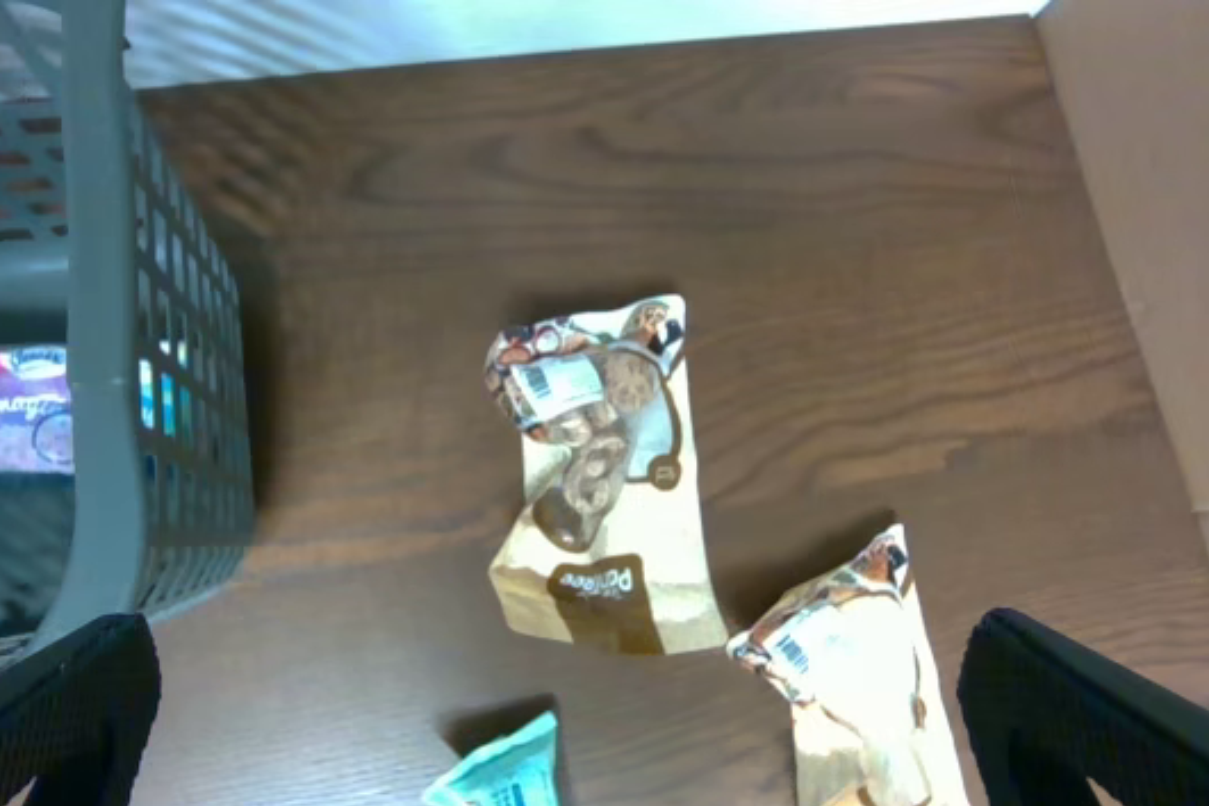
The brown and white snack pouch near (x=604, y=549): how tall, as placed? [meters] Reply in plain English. I'd say 0.053 m.
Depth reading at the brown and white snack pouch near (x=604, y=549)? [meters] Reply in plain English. It's roughly 0.467 m from the lens.
